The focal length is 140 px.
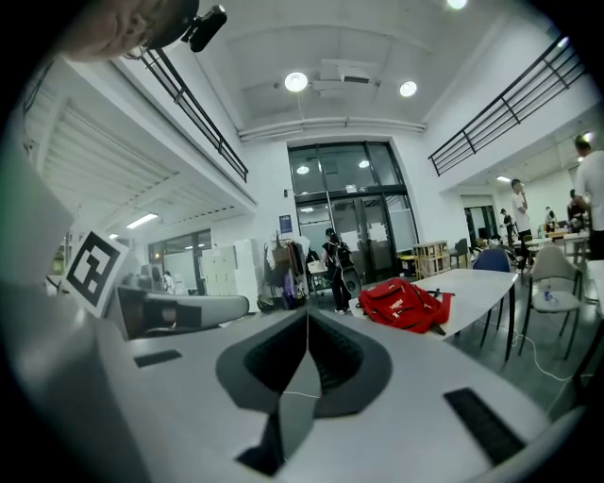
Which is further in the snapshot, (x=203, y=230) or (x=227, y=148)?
(x=203, y=230)

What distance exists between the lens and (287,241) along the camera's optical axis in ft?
10.386

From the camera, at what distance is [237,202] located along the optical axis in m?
2.793

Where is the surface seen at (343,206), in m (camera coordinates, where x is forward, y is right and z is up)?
(3.829, 1.024, 0.966)

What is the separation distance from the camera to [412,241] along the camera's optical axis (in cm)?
374.6

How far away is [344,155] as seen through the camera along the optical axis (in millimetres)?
4032

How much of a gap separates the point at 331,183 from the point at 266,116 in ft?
9.793

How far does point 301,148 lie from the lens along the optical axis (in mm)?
4024

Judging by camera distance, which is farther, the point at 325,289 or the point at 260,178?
the point at 260,178

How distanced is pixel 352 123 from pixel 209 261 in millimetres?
5474

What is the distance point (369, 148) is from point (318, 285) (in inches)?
180.89

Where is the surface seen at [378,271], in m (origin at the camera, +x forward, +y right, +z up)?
(3.638, 1.974, -0.839)

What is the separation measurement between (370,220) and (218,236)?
13.660ft

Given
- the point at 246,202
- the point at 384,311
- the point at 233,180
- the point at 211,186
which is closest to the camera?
the point at 384,311

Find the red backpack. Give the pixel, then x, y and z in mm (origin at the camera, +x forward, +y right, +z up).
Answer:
(403, 305), at (611, 492, -330)

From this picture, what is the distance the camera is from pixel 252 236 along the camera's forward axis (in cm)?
339.9

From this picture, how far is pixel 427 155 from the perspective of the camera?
11.838 ft

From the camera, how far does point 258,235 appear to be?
11.156 feet
